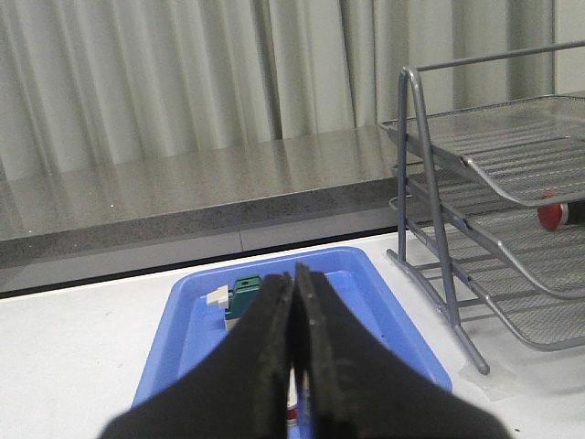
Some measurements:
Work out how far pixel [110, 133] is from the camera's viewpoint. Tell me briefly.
Close to 1.279 m.
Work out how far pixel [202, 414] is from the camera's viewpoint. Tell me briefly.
Close to 0.060 m.
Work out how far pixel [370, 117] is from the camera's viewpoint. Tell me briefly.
Close to 1.323 m.
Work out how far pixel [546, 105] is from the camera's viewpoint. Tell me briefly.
Close to 0.661 m.
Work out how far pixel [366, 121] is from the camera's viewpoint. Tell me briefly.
Close to 1.324 m.
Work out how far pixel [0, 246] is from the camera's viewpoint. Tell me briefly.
Close to 0.694 m.
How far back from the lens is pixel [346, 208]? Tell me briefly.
It's about 0.731 m away.
